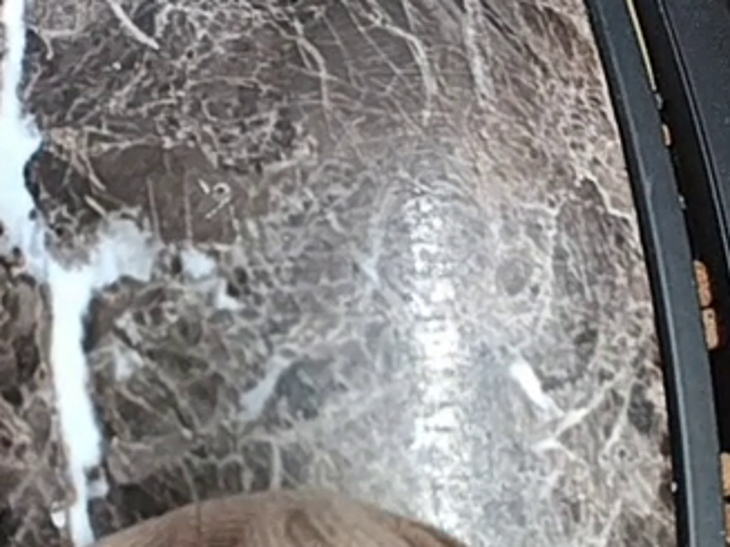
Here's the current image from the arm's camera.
- How far into the scene is the spot at pixel [367, 427], counting from the camera?
1: 0.233 m 2: 0.114 m
- 2
- Tell me the distance from the camera to the spot at pixel [159, 429].
1: 0.057 m 2: 0.108 m
- 2
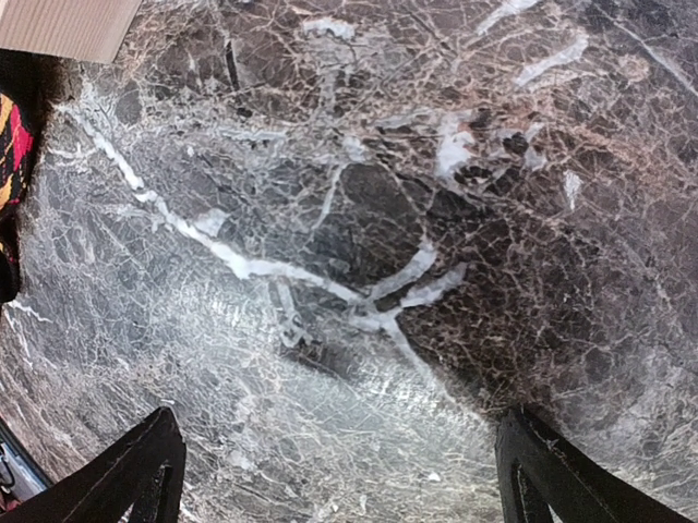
- How far into the scene is the spot at pixel [141, 391], counting from the camera?
1: 0.015 m 2: 0.033 m 3: 0.148 m 4: 0.069 m
- 3
- Tell me the distance from the camera to the spot at pixel [68, 378].
1: 0.091 m 2: 0.678 m 3: 0.177 m 4: 0.347 m
- 3
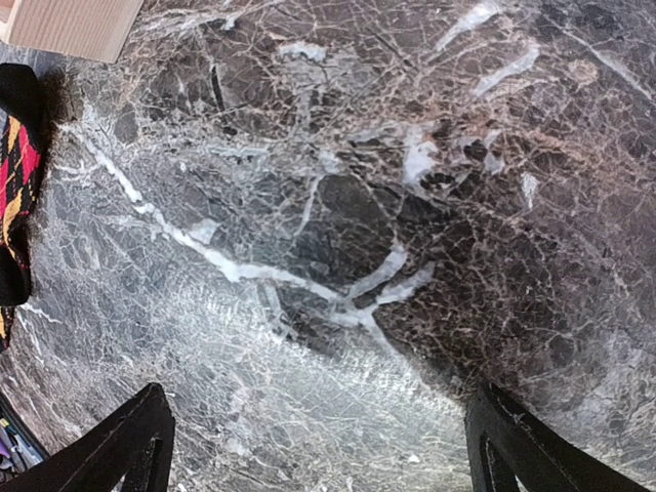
- How far into the scene is the spot at pixel [125, 112], counting from the camera?
1: 0.124 m 2: 0.229 m 3: 0.067 m
- 1
- Tell me the distance from the camera to the spot at pixel [130, 432].
1: 0.108 m 2: 0.259 m 3: 0.070 m 4: 0.167 m
- 3
